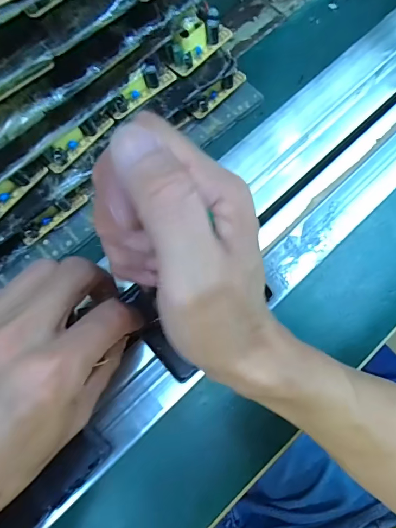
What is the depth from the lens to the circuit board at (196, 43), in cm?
31.9
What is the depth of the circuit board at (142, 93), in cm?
30.9
